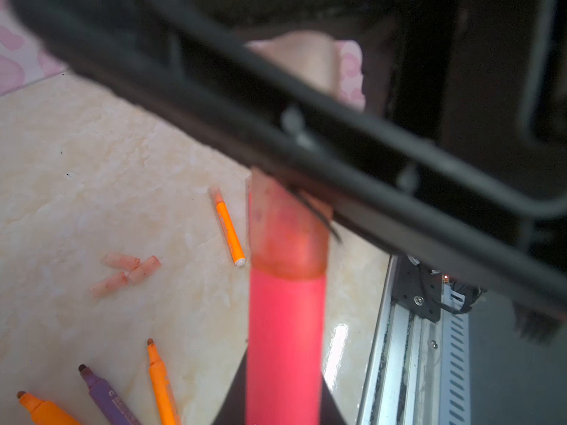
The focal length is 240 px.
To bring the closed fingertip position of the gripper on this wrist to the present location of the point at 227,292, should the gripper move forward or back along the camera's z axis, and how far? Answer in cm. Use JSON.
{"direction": "forward", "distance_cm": 21.8}

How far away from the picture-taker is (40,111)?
399 mm

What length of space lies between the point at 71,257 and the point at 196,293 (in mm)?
160

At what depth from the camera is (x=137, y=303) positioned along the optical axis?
28.0 cm

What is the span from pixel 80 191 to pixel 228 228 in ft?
0.729

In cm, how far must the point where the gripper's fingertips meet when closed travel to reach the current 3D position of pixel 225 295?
23.3

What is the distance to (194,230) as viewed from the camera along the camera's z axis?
347 mm

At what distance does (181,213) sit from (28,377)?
221mm

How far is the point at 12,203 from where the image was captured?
307 millimetres

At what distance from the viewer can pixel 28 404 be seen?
0.684 feet

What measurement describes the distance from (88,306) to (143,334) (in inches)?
2.82

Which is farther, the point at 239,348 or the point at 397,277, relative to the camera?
the point at 397,277

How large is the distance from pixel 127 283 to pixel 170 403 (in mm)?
137

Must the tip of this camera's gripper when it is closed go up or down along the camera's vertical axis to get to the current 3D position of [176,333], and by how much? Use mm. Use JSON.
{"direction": "down", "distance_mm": 81}

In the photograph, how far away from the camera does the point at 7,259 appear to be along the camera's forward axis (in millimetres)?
272

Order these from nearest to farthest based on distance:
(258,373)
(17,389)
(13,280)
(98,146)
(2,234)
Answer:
1. (258,373)
2. (17,389)
3. (13,280)
4. (2,234)
5. (98,146)

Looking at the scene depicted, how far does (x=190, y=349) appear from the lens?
0.269 meters

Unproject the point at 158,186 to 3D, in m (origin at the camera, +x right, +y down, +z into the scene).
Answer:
(-0.199, -0.039, 0.373)

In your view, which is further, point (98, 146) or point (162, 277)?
point (98, 146)

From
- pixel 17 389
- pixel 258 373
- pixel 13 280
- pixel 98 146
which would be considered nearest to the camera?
pixel 258 373

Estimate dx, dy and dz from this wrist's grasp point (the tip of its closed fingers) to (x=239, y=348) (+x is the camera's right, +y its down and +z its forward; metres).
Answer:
(-0.050, 0.100, 0.187)

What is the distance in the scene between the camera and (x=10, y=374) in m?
0.223

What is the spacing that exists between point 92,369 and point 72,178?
254 mm

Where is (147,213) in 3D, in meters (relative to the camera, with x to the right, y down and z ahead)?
(-0.200, 0.001, 0.345)

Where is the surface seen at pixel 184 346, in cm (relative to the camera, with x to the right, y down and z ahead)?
(-11.4, 14.3, 26.9)

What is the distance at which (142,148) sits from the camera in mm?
405

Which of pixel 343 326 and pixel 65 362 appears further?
pixel 343 326
